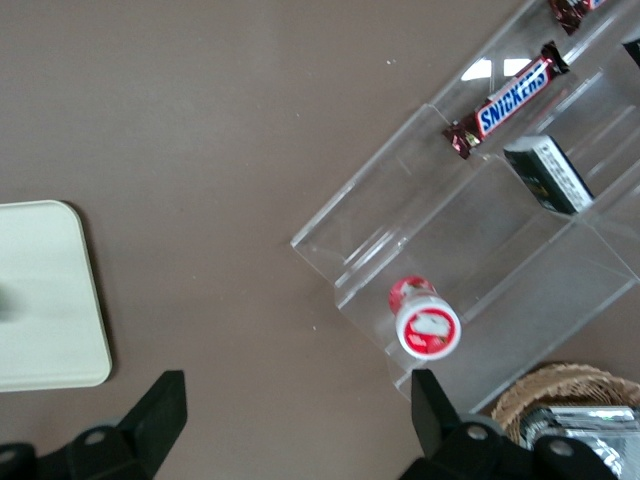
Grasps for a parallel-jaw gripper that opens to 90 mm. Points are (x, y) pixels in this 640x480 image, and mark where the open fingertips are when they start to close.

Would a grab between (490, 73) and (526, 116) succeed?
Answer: Yes

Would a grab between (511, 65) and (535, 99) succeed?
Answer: Yes

